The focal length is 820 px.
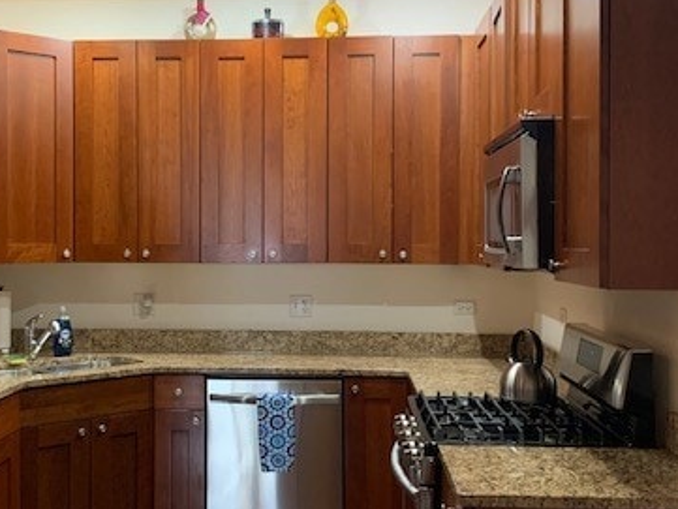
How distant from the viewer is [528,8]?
257 cm

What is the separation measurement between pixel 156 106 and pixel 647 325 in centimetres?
233

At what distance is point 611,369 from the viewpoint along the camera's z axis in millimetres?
2418

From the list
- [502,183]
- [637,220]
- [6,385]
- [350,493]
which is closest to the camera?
[637,220]

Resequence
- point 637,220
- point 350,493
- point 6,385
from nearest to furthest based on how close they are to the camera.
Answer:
point 637,220, point 6,385, point 350,493

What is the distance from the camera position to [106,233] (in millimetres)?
3759

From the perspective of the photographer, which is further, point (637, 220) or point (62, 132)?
point (62, 132)

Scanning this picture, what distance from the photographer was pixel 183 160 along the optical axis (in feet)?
12.3

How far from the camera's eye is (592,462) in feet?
6.92

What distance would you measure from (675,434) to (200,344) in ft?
7.85

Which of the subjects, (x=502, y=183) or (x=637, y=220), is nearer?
(x=637, y=220)

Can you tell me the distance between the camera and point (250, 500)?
3518 millimetres

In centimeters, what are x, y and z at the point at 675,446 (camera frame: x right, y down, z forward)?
(86, 50, 221)

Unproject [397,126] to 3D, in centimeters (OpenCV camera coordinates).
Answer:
(26, -58, 376)

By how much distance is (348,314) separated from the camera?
409 centimetres

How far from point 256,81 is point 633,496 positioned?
8.30ft

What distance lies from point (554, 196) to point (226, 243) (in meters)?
1.87

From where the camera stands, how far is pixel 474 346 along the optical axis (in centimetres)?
406

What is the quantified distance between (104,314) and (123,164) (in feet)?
2.66

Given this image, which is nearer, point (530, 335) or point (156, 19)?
point (530, 335)

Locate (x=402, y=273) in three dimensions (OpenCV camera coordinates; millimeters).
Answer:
(308, 92, 4085)

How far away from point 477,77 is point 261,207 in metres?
1.11

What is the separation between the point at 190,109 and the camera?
375 cm
